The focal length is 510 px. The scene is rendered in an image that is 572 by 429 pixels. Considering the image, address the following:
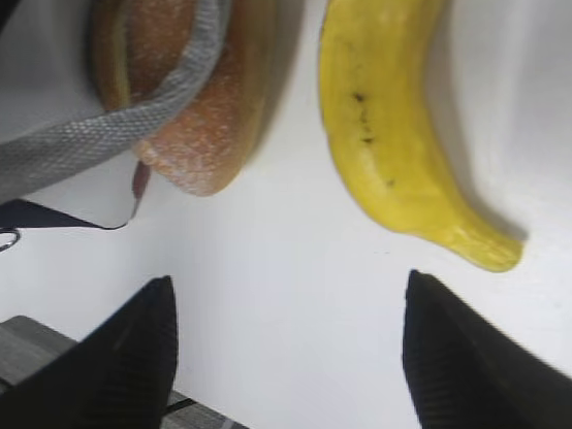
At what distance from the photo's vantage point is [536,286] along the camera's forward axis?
0.189 meters

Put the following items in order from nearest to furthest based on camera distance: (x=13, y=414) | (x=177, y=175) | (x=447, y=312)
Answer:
1. (x=13, y=414)
2. (x=447, y=312)
3. (x=177, y=175)

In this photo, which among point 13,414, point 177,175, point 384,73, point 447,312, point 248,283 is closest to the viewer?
point 13,414

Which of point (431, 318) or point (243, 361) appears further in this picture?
point (243, 361)

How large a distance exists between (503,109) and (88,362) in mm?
158

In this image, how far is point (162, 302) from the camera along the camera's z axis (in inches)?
4.18

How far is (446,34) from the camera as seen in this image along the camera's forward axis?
0.183 m

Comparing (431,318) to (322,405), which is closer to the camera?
(431,318)

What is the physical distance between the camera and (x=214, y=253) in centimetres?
27.6

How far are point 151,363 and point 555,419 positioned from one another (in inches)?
2.79

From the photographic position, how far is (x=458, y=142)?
7.51 inches

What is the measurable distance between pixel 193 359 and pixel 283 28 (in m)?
0.196

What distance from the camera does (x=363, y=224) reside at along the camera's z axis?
222mm

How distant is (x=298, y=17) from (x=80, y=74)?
91mm

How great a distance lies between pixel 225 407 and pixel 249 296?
3.07 inches

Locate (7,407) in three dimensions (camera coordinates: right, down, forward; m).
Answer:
(-0.038, 0.026, 0.071)

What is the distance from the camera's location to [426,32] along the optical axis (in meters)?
0.163

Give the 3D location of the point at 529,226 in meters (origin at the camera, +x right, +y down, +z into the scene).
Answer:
(0.089, 0.004, 0.185)

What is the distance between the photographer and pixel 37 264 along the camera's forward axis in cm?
37.1

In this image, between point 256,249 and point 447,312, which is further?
point 256,249

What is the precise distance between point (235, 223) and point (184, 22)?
114 mm

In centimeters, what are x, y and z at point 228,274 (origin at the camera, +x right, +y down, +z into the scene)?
(-3.1, 3.3, 27.4)

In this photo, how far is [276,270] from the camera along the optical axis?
0.256m
